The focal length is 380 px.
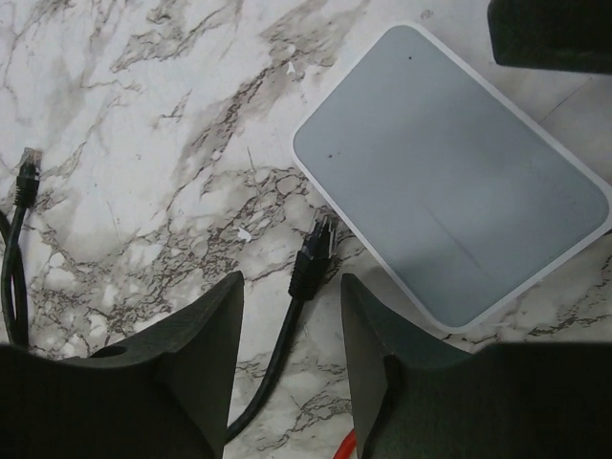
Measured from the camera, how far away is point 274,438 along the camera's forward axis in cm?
18.4

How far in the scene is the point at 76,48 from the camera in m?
0.261

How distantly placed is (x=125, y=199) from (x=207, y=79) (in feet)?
0.299

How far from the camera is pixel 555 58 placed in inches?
2.51

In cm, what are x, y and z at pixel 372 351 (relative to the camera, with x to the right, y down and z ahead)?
(1.3, 2.4, 7.8)

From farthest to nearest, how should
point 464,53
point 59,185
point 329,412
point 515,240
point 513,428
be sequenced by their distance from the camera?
point 59,185, point 329,412, point 464,53, point 515,240, point 513,428

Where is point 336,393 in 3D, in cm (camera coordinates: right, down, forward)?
(1.2, 7.3, 17.1)

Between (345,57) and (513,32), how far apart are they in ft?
0.379

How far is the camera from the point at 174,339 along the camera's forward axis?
3.22 inches

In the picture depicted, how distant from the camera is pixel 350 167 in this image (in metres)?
0.146

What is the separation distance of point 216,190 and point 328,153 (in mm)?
79

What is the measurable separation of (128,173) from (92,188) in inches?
1.44

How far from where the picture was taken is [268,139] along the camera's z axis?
0.189m

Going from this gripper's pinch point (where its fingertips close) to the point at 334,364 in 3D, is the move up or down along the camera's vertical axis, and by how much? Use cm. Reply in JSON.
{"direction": "down", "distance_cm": 4.1}

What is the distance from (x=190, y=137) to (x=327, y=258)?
11.1 centimetres

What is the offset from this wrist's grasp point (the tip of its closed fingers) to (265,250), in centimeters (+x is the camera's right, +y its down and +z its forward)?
(-1.5, -1.1, 4.0)

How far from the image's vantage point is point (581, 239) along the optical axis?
113 millimetres

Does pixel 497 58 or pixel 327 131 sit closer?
pixel 497 58

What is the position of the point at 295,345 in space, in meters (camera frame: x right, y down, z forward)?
(-0.006, 0.054, 0.180)

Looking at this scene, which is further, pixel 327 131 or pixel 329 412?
pixel 329 412

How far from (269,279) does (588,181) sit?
0.441 feet

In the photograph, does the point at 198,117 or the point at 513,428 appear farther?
the point at 198,117

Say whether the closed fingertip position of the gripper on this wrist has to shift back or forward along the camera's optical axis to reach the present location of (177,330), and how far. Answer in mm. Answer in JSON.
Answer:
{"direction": "back", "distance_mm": 61}

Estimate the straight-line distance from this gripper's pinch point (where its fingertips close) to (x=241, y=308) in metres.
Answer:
0.022

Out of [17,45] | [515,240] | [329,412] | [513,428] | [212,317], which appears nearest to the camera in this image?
[513,428]

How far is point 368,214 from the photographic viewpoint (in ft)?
0.467

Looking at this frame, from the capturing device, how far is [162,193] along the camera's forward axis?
0.221m
